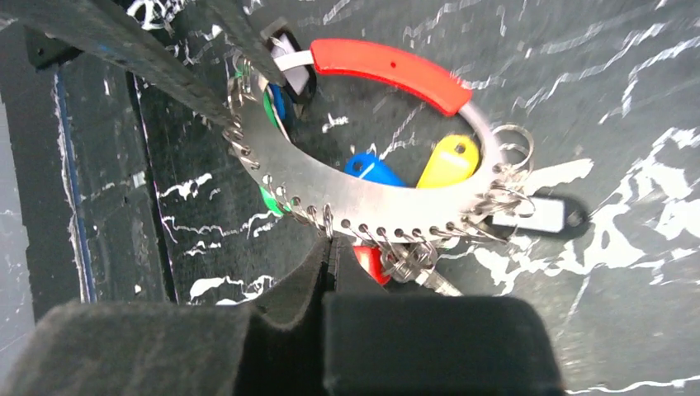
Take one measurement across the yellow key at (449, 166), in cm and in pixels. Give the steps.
Physical span ≈ 2.1 cm
Endpoints: (431, 157), (469, 176)
Span in the image = √((469 - 431)² + (176 - 157)²) = 42 px
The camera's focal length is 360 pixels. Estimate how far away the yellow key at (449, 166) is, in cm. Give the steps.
Distance = focal length · physical span / span in the image = 360 · 2.1 / 42 = 18.0 cm
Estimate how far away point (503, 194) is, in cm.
16.8
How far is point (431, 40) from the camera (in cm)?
19.3
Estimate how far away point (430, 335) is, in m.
0.03
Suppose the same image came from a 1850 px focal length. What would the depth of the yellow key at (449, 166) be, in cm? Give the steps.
Distance = focal length · physical span / span in the image = 1850 · 2.1 / 42 = 92.5 cm
